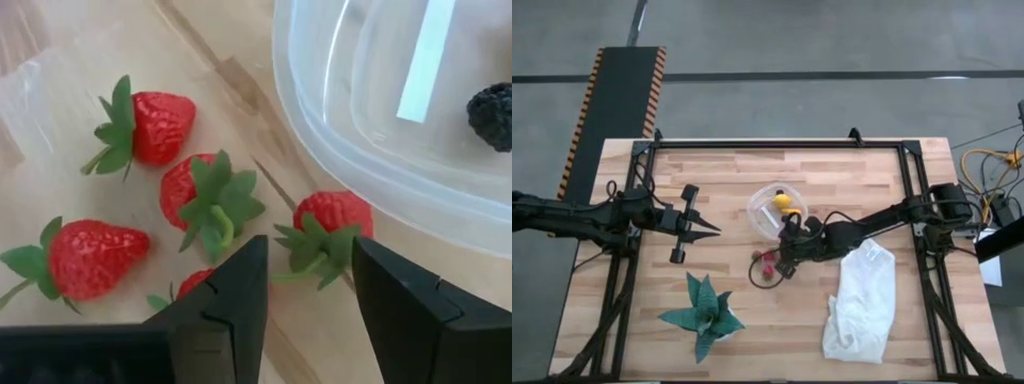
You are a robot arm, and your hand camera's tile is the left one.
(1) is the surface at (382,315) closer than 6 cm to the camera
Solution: No
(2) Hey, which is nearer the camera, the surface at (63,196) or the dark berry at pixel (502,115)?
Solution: dark berry at pixel (502,115)
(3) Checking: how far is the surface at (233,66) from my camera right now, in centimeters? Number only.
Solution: 17.2
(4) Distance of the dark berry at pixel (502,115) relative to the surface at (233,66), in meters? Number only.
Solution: 0.121
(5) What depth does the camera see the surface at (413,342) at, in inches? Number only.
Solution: 2.6
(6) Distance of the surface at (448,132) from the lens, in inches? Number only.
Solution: 5.8
